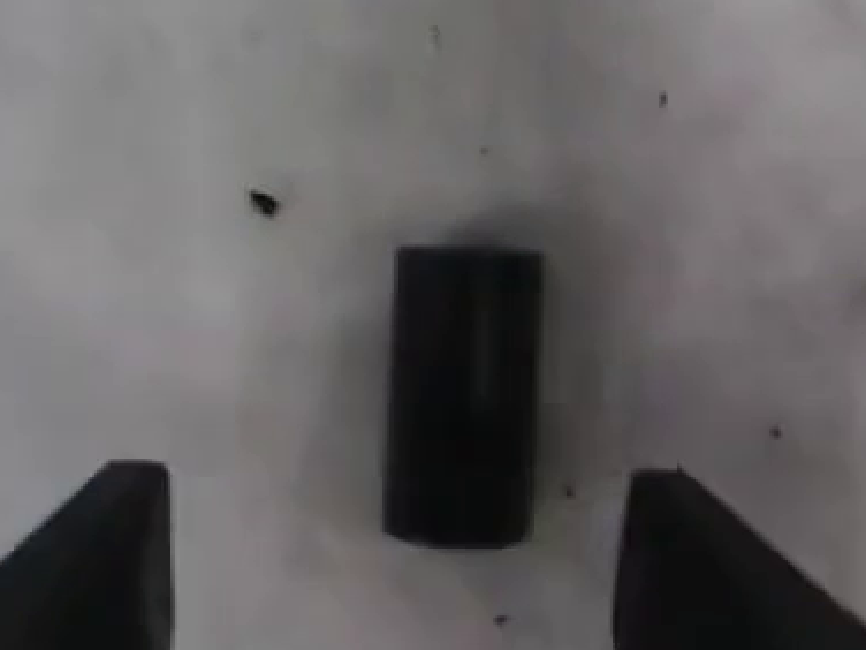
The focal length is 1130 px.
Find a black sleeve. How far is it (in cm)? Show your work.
Pixel: (464, 395)
Edges: (455, 546), (472, 247)
Apparent size = sqrt((472 - 455)^2 + (546 - 247)^2) = 299 px
Real size: about 3.5 cm
Distance = focal length * real size / apparent size = 1130 * 3.5 / 299 = 13.2 cm
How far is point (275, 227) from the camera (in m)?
0.152
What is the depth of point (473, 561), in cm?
14.7
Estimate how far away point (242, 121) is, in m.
0.153
